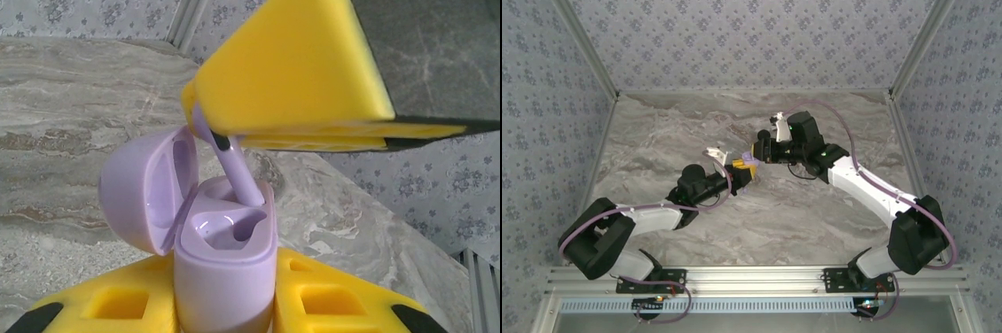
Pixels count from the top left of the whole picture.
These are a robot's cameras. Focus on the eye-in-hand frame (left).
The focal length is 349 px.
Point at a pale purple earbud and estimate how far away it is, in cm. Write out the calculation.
Location: (236, 175)
Endpoints: (197, 104), (259, 206)
Apparent size = √((259 − 197)² + (206 − 104)²) = 119 px
True size ≈ 2.9 cm
Distance = focal length × true size ÷ apparent size = 349 × 2.9 ÷ 119 = 8.5 cm
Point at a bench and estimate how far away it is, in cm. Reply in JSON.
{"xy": [39, 102], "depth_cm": 40.9}
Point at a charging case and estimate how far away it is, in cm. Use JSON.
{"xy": [224, 267], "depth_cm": 6.0}
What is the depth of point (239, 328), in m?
0.064
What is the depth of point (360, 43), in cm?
6.4
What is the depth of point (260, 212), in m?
0.080
